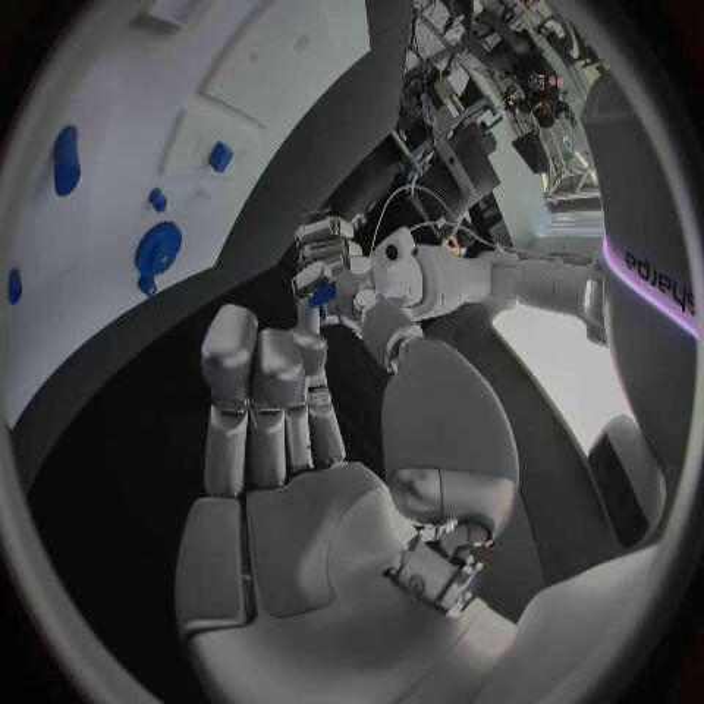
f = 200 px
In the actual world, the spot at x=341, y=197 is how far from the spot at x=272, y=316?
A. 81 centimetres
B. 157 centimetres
A
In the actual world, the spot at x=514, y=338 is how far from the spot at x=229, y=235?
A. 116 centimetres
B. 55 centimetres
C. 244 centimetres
C
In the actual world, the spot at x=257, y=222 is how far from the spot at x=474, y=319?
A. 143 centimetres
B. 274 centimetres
B
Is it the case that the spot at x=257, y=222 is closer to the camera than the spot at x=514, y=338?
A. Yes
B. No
A
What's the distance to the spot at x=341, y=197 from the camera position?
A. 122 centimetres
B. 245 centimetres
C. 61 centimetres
A
